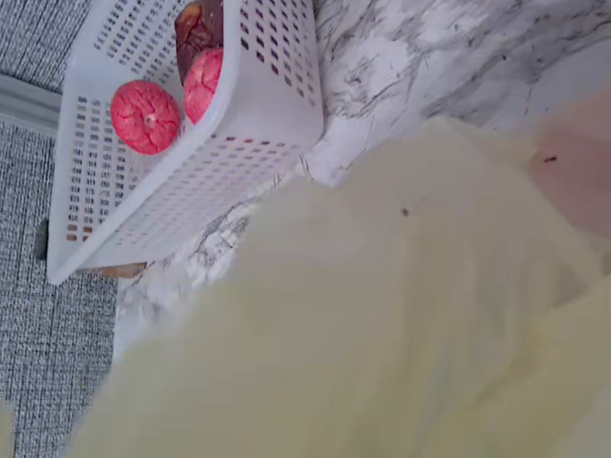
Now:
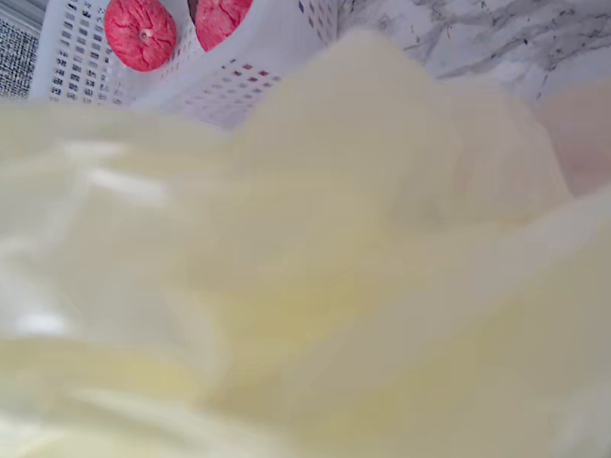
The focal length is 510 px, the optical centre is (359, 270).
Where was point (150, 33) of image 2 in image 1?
[153, 117]
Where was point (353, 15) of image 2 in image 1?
[335, 63]
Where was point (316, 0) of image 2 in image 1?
[292, 58]
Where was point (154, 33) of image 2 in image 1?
[158, 117]
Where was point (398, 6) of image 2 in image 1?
[375, 46]
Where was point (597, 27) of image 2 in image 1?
[576, 27]
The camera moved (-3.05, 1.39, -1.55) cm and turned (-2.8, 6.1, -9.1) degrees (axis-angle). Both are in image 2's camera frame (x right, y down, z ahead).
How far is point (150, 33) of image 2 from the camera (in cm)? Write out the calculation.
Match in image 1: (153, 117)
Lens distortion: small, but non-square pixels can throw off triangulation
Depth by eye ≈ 52.8 cm
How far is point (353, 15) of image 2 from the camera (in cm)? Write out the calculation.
Match in image 1: (335, 63)
Lens distortion: small, but non-square pixels can throw off triangulation
Depth by eye ≈ 40.0 cm
